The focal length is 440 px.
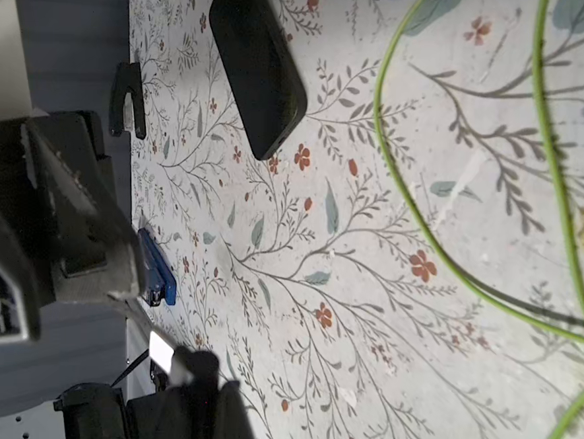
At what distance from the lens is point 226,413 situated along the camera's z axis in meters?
0.088

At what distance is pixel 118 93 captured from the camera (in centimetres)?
57.5

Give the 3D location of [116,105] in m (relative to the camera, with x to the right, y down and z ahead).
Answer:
(-0.248, -0.149, 0.577)

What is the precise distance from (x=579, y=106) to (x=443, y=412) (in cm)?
13.9

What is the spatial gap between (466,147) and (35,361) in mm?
764

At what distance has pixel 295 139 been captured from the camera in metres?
0.305

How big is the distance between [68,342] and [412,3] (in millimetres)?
746

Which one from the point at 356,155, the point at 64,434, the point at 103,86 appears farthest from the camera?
the point at 103,86

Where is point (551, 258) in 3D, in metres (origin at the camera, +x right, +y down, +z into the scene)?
(0.091, 0.011, 0.184)

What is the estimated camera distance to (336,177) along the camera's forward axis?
27.5 centimetres

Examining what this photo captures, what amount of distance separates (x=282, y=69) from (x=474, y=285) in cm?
16.8

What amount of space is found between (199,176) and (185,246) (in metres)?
0.091

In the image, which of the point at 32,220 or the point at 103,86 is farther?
the point at 103,86

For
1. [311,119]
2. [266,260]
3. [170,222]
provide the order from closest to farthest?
[311,119] < [266,260] < [170,222]

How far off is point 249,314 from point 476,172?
0.772 ft

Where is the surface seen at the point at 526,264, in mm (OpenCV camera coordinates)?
(86, 14, 192)

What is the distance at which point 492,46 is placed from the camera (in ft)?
0.621

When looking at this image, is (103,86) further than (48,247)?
Yes

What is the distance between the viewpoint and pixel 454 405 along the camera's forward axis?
229 millimetres

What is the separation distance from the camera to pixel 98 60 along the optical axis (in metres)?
0.652

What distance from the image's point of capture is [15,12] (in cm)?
12.8

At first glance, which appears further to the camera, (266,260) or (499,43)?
(266,260)

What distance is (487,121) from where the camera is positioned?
0.195 m
